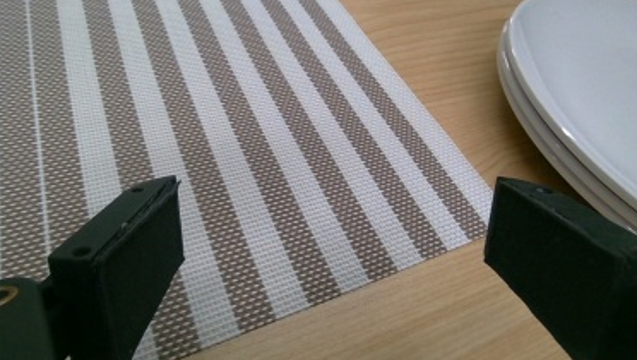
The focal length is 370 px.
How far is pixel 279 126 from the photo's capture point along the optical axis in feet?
0.508

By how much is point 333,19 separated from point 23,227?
17.6 centimetres

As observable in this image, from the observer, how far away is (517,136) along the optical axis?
0.184 m

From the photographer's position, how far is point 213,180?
13.3cm

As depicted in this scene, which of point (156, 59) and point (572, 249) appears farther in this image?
point (156, 59)

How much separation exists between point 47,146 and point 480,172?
171 mm

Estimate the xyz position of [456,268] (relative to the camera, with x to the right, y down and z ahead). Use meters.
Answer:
(0.048, 0.031, 0.134)

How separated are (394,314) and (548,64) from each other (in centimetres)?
16.1

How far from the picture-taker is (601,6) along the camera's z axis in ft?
0.747

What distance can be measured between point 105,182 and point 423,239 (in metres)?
0.114

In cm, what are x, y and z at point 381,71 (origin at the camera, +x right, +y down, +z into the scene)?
(3.2, -5.6, 19.1)

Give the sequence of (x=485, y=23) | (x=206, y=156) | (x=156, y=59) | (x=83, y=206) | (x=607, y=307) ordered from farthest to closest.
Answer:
1. (x=485, y=23)
2. (x=156, y=59)
3. (x=206, y=156)
4. (x=83, y=206)
5. (x=607, y=307)

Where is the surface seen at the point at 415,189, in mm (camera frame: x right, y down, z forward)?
(38, 4, 150)

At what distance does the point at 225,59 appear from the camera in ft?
0.563

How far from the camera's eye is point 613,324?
0.064 metres

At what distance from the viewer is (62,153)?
126 mm

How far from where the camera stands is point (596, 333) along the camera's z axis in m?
0.066

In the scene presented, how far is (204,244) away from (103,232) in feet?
0.183

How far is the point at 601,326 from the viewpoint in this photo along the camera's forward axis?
0.214 ft

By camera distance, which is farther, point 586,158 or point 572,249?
point 586,158

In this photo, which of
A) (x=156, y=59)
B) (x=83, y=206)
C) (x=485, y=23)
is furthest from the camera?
(x=485, y=23)

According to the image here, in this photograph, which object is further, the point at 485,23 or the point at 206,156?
the point at 485,23
